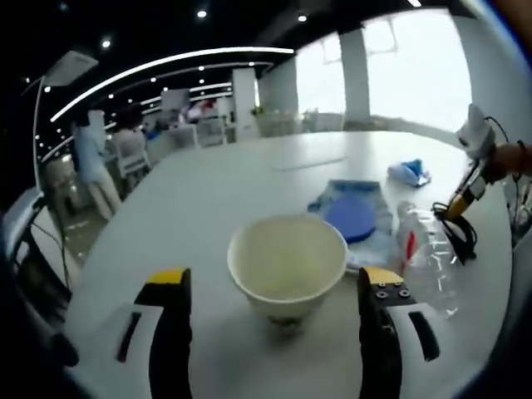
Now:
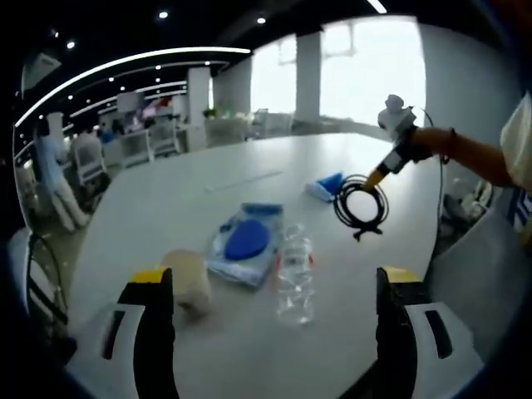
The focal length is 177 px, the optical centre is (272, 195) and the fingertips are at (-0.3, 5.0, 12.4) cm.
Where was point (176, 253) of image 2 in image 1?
[266, 223]
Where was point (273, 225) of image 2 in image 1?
[374, 204]
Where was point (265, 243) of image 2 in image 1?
[374, 224]
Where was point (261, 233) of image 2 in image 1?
[365, 212]
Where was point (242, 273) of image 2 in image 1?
[360, 261]
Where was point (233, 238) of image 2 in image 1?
[331, 218]
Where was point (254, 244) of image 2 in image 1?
[363, 225]
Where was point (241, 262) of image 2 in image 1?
[351, 247]
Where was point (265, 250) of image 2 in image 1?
[376, 232]
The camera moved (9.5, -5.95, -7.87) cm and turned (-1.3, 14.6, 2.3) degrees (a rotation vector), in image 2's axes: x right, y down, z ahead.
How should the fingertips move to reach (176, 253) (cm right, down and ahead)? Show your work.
Match in image 1: (266, 223)
Lens distortion: too large to triangulate
Depth by eye ~ 19.4 cm
Right of the camera ~ -12.3 cm
Down from the camera ~ 7.4 cm
From the fingertips = (right, down, depth) - fingertips = (-12.3, 7.4, 19.4) - (-0.3, 5.0, 12.4) = (-12.0, 2.4, 7.0) cm
Would the fingertips close on that exact spot? no
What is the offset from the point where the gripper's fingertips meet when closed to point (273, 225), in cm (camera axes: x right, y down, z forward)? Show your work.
Match in image 1: (374, 204)
Lens distortion: too large to triangulate
Depth by eye ~ 36.5 cm
Right of the camera ~ 0.1 cm
Down from the camera ~ 6.4 cm
From the fingertips = (right, down, depth) - fingertips = (0.1, 6.4, 36.5) - (-0.3, 5.0, 12.4) = (0.4, 1.4, 24.1) cm
Would the fingertips close on that exact spot? no
